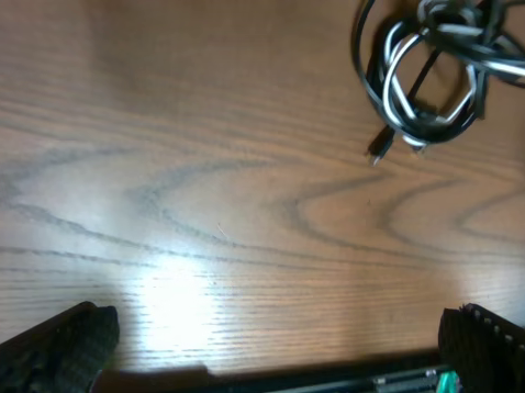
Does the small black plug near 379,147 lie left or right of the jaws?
right
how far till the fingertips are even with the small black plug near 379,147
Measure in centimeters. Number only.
23
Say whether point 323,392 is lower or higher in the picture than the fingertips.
lower
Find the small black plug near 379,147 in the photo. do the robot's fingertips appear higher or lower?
lower
